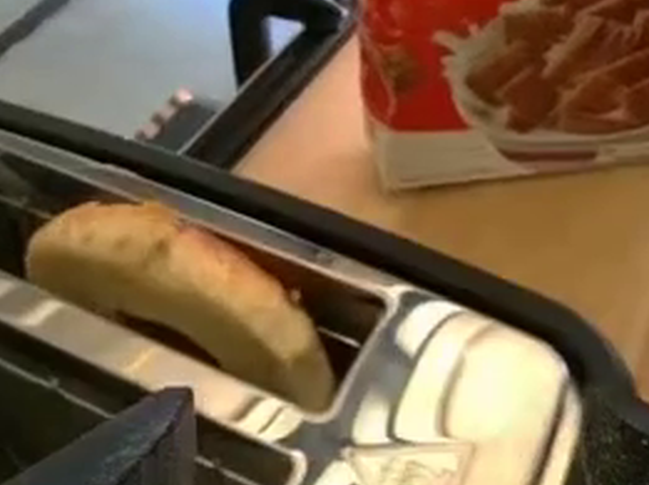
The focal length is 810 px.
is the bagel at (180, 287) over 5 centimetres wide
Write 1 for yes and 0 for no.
0
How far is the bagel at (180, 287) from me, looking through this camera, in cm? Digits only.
19.2
